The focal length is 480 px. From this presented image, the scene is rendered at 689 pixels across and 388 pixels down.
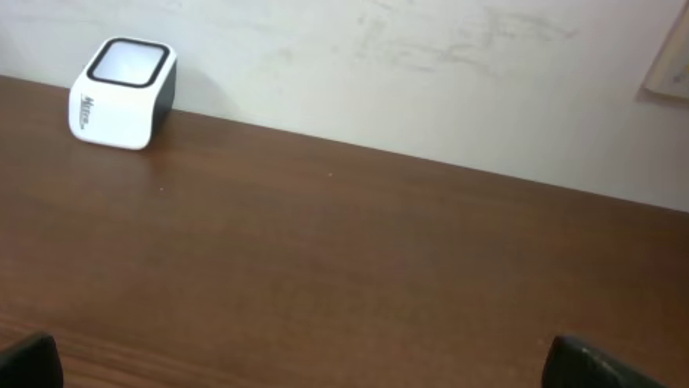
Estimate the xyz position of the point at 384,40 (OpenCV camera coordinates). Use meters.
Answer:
(0.045, -0.182, 0.568)

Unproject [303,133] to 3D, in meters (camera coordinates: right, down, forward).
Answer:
(-0.056, -0.081, 0.626)

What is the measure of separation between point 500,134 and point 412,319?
0.342m

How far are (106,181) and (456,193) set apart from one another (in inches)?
15.08

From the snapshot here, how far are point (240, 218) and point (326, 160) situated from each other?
0.559 feet

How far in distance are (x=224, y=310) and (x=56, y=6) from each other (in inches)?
18.79

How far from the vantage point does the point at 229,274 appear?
0.365 m

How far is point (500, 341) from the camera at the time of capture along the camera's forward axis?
0.370 meters

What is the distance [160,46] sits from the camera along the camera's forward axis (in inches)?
21.17

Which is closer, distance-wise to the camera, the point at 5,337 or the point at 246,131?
the point at 5,337

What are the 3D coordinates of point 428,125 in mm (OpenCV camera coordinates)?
(105, -87, 621)

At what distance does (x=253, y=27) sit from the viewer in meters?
0.562

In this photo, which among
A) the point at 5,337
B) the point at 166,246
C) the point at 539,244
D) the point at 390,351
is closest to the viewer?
the point at 5,337

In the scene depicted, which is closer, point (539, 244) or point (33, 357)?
point (33, 357)

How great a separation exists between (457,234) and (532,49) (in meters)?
0.248

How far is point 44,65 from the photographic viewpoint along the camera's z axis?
593mm

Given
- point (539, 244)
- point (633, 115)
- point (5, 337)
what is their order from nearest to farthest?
point (5, 337) < point (539, 244) < point (633, 115)

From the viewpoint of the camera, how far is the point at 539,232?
1.760 ft

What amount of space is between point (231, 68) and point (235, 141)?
98 mm

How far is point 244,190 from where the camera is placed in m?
0.477

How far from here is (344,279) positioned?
1.284 feet

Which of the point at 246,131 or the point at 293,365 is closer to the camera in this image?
the point at 293,365

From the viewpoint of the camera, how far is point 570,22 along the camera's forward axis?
1.841 ft
